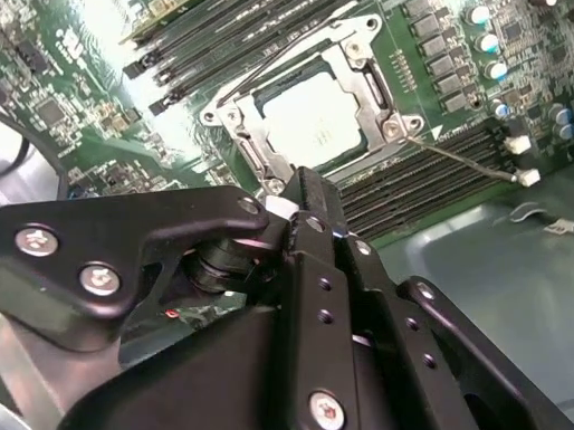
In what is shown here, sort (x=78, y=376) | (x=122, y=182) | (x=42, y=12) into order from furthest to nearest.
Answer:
(x=122, y=182), (x=42, y=12), (x=78, y=376)

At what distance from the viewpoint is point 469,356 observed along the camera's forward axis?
10.2 cm

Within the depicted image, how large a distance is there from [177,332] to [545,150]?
0.263 metres

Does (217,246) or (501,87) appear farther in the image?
(501,87)

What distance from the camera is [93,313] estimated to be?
6.4 cm

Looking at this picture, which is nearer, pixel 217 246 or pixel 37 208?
pixel 37 208

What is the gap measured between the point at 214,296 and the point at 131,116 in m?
0.162

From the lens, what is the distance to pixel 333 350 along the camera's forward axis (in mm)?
75

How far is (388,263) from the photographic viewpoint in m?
0.261

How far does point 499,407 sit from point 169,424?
7.3 centimetres

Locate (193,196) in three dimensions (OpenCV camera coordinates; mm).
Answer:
(-22, -4, 104)

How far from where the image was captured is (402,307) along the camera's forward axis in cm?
10.0

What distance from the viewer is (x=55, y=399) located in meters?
0.061

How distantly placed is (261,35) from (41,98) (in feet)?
0.405

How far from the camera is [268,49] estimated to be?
0.219 m

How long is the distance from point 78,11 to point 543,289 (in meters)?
0.253

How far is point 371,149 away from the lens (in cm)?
23.7

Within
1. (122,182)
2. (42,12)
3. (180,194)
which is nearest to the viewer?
(180,194)

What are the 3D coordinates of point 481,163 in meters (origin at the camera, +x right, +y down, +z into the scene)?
(0.107, -0.028, 0.244)

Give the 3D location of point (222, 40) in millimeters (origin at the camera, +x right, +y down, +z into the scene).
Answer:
(-32, -86, 217)

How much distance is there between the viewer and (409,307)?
102mm

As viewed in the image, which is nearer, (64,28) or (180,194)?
(180,194)
